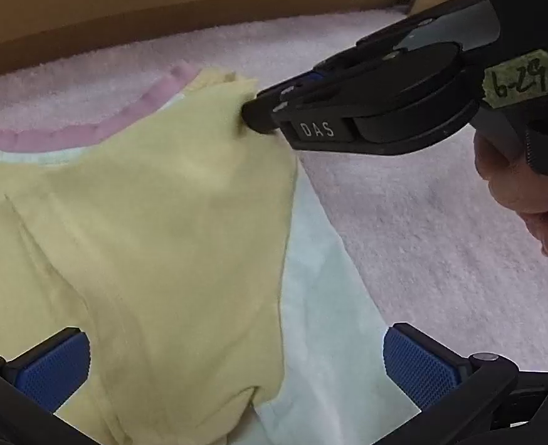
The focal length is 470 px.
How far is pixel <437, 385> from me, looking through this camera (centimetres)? 10.4 centimetres or so.
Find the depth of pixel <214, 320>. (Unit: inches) Looks like 7.5 inches.
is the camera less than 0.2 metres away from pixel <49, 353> yes
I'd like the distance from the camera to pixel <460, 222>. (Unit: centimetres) Maybe 25.3 centimetres.
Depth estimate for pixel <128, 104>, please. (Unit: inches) Its depth is about 9.5 inches.
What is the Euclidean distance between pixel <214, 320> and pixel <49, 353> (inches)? Best guess: 3.7 inches.
